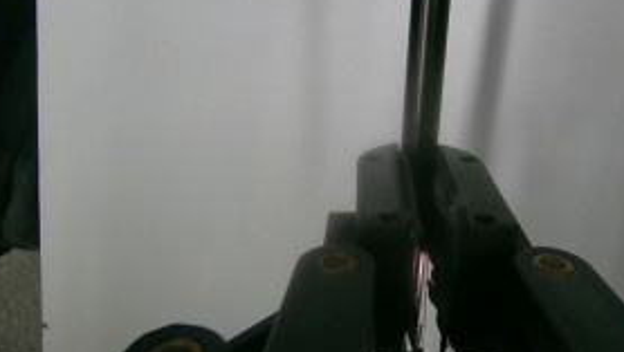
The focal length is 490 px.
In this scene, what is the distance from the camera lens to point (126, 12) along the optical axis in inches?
7.08

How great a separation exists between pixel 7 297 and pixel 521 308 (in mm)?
1138

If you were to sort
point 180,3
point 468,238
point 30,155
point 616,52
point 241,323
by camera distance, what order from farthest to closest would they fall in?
point 30,155 → point 241,323 → point 180,3 → point 616,52 → point 468,238

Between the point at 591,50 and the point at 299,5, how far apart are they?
9.8 centimetres

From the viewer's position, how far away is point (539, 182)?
0.530ft

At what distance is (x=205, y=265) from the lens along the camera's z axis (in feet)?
0.635

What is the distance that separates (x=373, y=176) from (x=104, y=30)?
136 millimetres

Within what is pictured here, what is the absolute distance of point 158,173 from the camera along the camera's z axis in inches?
7.48

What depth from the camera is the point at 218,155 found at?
7.23 inches

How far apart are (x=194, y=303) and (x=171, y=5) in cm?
11.2

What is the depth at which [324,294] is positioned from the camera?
65mm

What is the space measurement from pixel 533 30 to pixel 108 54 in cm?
14.9

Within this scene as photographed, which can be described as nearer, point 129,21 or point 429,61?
point 429,61

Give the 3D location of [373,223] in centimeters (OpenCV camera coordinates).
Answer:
(1.0, 0.7, 7.7)

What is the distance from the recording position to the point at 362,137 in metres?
0.171

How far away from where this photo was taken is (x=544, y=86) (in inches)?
6.10

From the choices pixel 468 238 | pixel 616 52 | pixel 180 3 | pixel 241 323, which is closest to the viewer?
pixel 468 238

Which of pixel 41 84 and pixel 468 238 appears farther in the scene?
pixel 41 84

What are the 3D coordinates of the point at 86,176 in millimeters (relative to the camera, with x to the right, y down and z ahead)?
(-85, 0, 196)

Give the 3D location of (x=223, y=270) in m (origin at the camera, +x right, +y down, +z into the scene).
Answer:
(-0.033, 0.036, 0.193)

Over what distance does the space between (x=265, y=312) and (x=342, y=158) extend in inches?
2.69

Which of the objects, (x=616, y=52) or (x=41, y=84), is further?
(x=41, y=84)

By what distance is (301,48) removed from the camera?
16.9 cm
